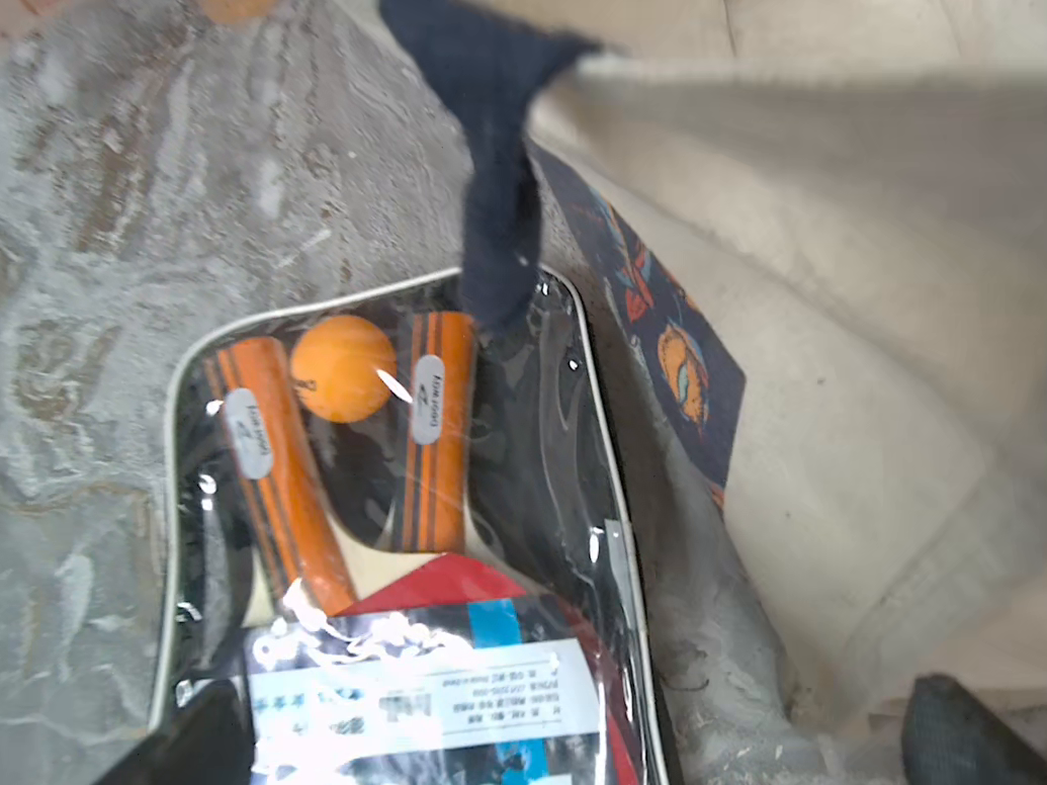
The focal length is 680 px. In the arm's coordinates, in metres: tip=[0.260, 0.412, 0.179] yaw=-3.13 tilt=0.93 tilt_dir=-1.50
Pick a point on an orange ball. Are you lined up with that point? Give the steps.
Orange ball: at (343, 354)
Where the gripper would land if it went straight down: (624, 706)
Offset right in the image ≈ -0.109 m
Offset up in the image ≈ 0.113 m
Image right, in the arm's axes = (cos(yaw), sin(yaw)) = (cos(-3.13), sin(-3.13)) = (-1.000, -0.012)
Image up, in the arm's axes = (-sin(yaw), cos(yaw)) = (0.012, -1.000)
Move = offset right × image right + offset up × image up = -0.109 × (-1.000, -0.012) + 0.113 × (0.012, -1.000) = (0.110, -0.112) m
New position = tip + move = (0.260, 0.412) + (0.110, -0.112) = (0.370, 0.300) m
Distance to move = √(0.110² + (-0.112)²) = 0.157 m
Lined up (within 0.02 m)? 0.157 ≥ 0.02, so no
